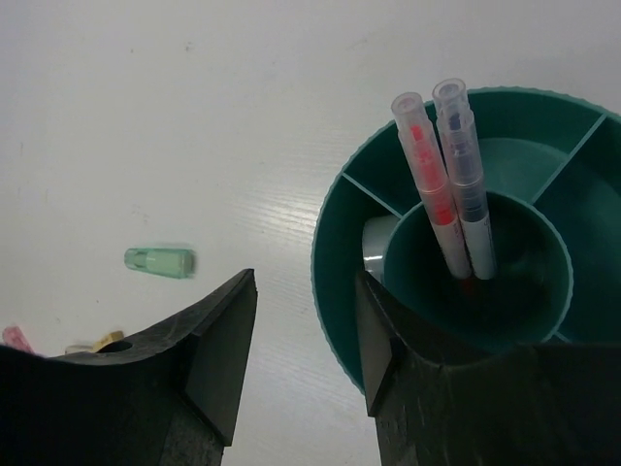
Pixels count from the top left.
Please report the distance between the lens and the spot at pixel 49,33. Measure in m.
I'd estimate 0.471m.
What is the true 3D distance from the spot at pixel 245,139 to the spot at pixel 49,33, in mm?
Approximately 354mm.
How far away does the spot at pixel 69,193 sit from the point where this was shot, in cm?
It's roughly 43.8cm from the lens.
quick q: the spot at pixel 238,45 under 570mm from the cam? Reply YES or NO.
YES
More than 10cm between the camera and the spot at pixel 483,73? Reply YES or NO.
YES
